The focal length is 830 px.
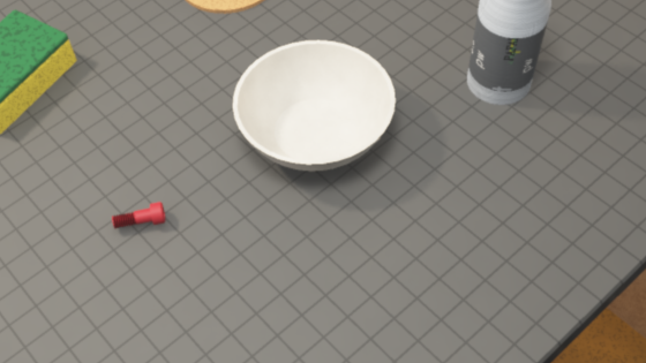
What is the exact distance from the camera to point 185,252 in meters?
0.579

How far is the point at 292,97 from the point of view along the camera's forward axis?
0.648 m

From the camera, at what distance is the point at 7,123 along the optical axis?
645 mm

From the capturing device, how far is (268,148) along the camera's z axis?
612mm

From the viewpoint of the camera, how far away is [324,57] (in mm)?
641

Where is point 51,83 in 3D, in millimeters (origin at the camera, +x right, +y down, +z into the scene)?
(-222, -80, 670)

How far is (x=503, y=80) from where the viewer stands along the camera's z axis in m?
0.624

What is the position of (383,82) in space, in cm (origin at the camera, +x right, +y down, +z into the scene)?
(4.4, -7.3, 61.6)

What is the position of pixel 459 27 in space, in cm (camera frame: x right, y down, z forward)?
(11.3, -12.8, 69.6)

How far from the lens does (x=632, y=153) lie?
617 mm

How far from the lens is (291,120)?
63.9 centimetres

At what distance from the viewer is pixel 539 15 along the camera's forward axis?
578 mm
